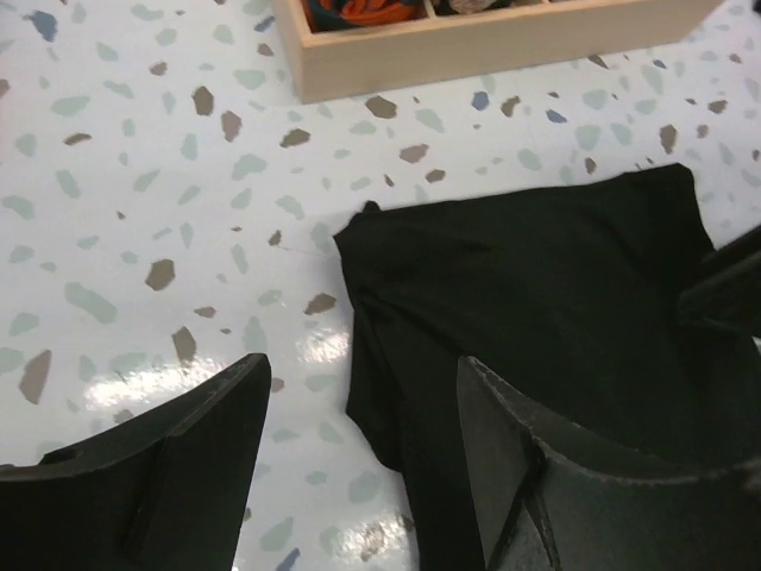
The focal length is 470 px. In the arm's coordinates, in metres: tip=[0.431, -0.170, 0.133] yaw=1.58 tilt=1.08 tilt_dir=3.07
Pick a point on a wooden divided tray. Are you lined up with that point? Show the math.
Wooden divided tray: pixel (429, 48)
Going straight down, the gripper lands at: (339, 381)
Offset right in the image ≈ 0.047 m
Offset up in the image ≈ 0.197 m
Image right, in the arm's axes = (cos(yaw), sin(yaw)) = (cos(1.58), sin(1.58)) = (-0.009, 1.000)
Image up, in the arm's axes = (-sin(yaw), cos(yaw)) = (-1.000, -0.009)
Move = offset right × image right + offset up × image up = 0.047 × (-0.009, 1.000) + 0.197 × (-1.000, -0.009) = (-0.197, 0.045) m
New position = tip + move = (0.431, -0.170) + (-0.197, 0.045) = (0.234, -0.125) m
Length of the move = √((-0.197)² + 0.045²) = 0.202 m
Lined up (within 0.02 m)? 0.202 ≥ 0.02, so no
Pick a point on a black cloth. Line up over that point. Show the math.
Black cloth: pixel (551, 284)
Going straight down, the gripper lands at: (339, 381)
Offset right in the image ≈ 0.127 m
Offset up in the image ≈ 0.058 m
Image right, in the arm's axes = (cos(yaw), sin(yaw)) = (cos(1.58), sin(1.58)) = (-0.009, 1.000)
Image up, in the arm's axes = (-sin(yaw), cos(yaw)) = (-1.000, -0.009)
Move = offset right × image right + offset up × image up = 0.127 × (-0.009, 1.000) + 0.058 × (-1.000, -0.009) = (-0.059, 0.126) m
New position = tip + move = (0.431, -0.170) + (-0.059, 0.126) = (0.372, -0.044) m
Length of the move = √((-0.059)² + 0.126²) = 0.139 m
Already lined up (within 0.02 m)? 0.139 ≥ 0.02, so no
